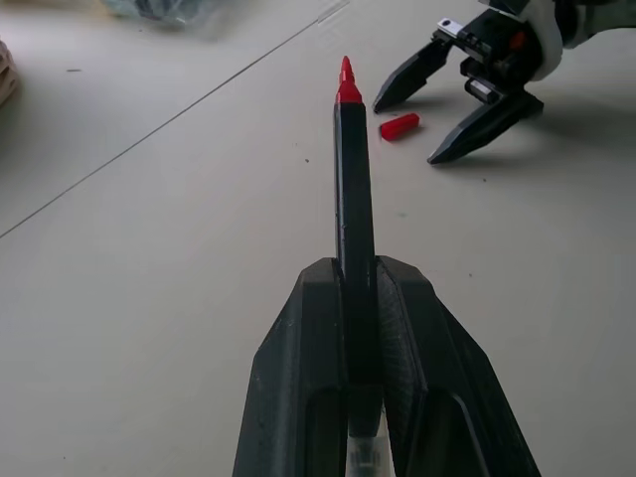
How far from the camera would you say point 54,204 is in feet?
0.800

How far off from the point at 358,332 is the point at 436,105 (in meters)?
0.262

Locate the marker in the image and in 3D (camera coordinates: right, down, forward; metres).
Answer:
(354, 209), at (0.009, -0.008, 0.098)

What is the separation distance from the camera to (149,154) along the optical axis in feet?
0.890

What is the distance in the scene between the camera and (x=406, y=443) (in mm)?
63

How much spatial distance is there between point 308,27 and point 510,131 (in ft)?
0.736

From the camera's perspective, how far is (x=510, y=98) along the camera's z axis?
25.3 centimetres

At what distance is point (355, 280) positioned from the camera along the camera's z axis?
8.8cm

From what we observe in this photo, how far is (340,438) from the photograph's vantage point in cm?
5.9

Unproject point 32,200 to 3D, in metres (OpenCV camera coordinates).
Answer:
(-0.182, -0.026, 0.247)

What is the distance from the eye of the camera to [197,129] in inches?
11.31

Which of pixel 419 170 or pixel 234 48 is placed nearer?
pixel 419 170

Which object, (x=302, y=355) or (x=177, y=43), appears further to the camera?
(x=177, y=43)

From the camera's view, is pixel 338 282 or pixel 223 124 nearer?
pixel 338 282

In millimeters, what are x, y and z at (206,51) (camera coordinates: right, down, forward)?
(-103, -175, 360)

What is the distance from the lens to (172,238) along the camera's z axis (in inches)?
8.80

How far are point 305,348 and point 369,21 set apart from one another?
40.9 centimetres

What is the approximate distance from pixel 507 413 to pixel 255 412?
0.124ft
